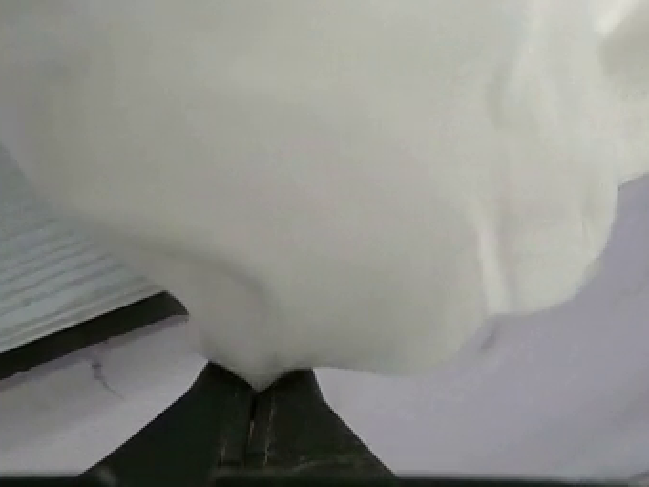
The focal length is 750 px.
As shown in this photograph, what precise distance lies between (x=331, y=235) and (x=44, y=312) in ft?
0.211

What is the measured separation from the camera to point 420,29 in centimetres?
14.3

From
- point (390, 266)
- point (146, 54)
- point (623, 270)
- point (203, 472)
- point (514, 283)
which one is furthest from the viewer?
point (623, 270)

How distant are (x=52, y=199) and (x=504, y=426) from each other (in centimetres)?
28.7

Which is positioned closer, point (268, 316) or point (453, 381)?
point (268, 316)

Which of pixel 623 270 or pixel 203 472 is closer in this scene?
pixel 203 472

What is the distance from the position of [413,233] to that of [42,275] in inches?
3.01

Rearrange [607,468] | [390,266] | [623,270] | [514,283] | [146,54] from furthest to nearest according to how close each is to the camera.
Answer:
[607,468] → [623,270] → [514,283] → [390,266] → [146,54]

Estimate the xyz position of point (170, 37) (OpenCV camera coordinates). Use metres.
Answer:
(-0.025, -0.034, 0.122)

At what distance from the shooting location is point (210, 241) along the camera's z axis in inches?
5.31

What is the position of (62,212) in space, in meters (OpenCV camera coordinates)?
(-0.048, -0.006, 0.136)

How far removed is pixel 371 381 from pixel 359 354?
0.108 meters

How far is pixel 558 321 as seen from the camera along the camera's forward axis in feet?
0.963

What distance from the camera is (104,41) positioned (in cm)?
11.8

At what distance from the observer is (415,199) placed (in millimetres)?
157

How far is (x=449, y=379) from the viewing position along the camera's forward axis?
0.284 metres

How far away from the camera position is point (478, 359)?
285 millimetres

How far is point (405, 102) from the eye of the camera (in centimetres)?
15.0

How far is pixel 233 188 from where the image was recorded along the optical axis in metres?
0.137

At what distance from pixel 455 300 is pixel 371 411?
0.118 m

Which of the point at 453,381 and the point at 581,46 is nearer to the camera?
the point at 581,46

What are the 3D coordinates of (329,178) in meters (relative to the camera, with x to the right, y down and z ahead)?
(0.001, -0.012, 0.146)

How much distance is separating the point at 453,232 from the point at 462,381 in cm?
14.4
